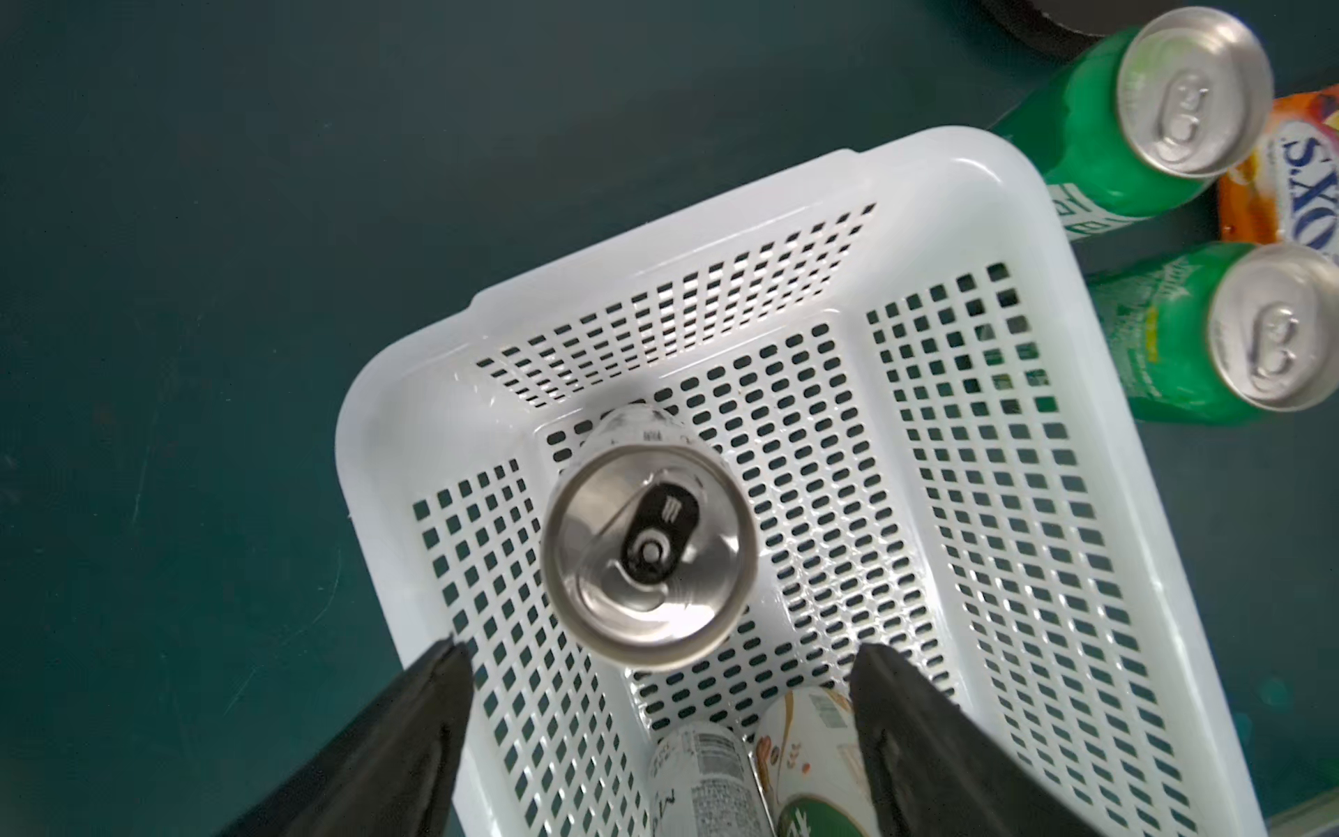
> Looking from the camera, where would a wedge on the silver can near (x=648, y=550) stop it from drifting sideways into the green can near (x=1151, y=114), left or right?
Right.
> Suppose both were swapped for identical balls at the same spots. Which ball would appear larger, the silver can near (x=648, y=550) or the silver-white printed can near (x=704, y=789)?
The silver can.
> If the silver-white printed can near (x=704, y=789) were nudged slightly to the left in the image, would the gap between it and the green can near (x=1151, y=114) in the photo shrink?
No.
